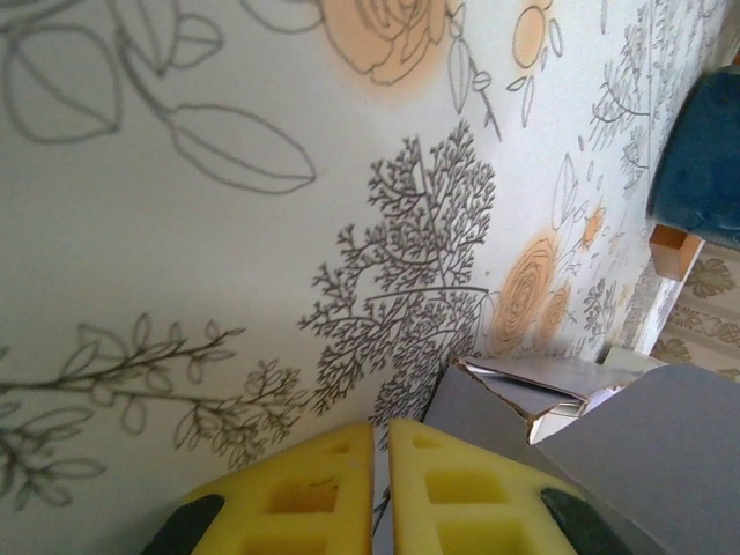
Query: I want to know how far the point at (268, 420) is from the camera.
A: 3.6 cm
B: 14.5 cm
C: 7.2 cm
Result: C
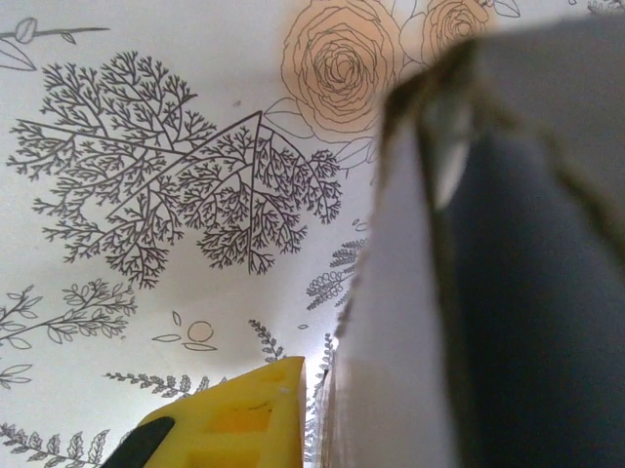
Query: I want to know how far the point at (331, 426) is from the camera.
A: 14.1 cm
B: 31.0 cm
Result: A
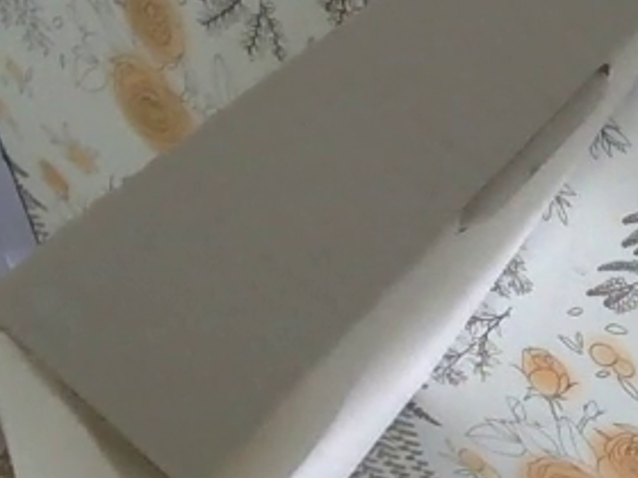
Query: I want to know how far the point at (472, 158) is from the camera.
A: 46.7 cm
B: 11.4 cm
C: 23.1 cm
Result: B
